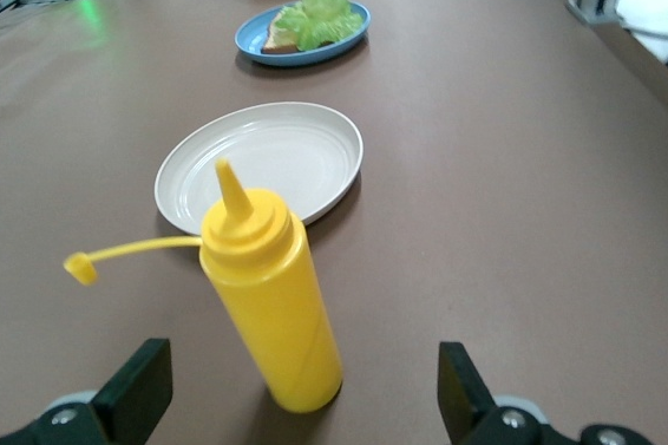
How much must you move, and which ways, to put your fingers on the bottle at (256, 260)?
A) 2 cm left, 3 cm up, 2 cm forward B) 2 cm right, 3 cm up, 2 cm forward C) 2 cm right, 3 cm down, 2 cm forward D) 2 cm left, 3 cm down, 2 cm forward
A
